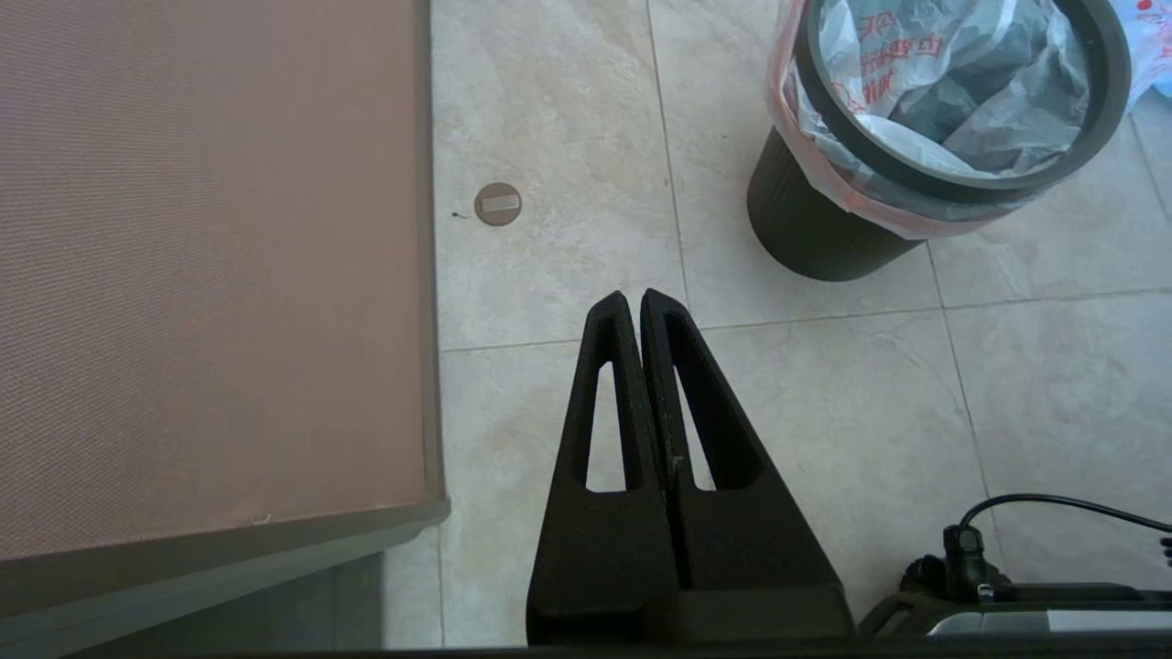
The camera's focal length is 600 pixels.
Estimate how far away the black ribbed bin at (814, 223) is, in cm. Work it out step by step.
True span ≈ 17.1 cm
Edge pixels: (752, 176), (874, 269)
Span in pixels = √((874 - 752)² + (269 - 176)²) = 153 px
Distance from the camera = focal length · true span / span in pixels = 600 · 17.1 / 153 = 67.1 cm
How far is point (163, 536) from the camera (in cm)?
24.3
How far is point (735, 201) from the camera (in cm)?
74.6
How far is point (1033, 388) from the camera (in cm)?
69.4
